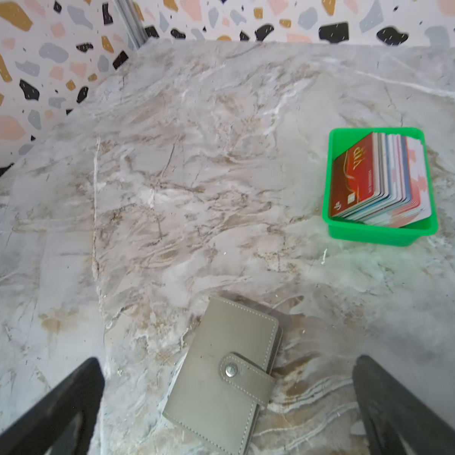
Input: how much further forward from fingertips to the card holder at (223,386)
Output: About 7.7 cm, forward only.
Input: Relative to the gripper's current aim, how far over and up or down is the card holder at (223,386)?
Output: It needs 0.3 cm left and 12.8 cm down.
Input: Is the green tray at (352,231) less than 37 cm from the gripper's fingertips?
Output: yes
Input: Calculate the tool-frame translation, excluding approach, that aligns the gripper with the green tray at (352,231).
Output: Go 12.5 cm right and 3.1 cm down.
